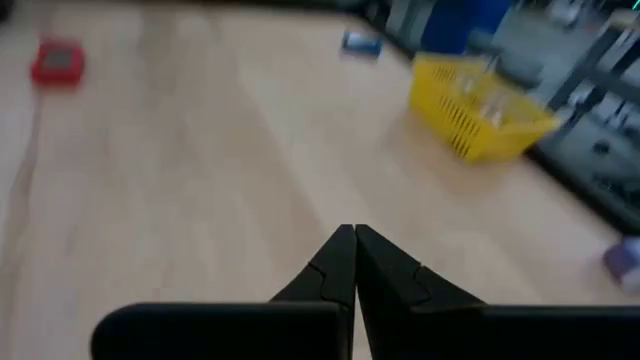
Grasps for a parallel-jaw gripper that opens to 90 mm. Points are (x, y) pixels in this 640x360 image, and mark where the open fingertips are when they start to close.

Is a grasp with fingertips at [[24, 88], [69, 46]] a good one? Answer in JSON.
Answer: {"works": true}

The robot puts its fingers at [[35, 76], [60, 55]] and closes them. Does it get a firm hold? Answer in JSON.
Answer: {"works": false, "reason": "too_narrow"}

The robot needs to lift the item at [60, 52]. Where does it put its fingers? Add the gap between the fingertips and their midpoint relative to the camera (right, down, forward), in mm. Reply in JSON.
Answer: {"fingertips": [[26, 64], [97, 67]], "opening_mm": 58, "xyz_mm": [-261, -113, 322]}

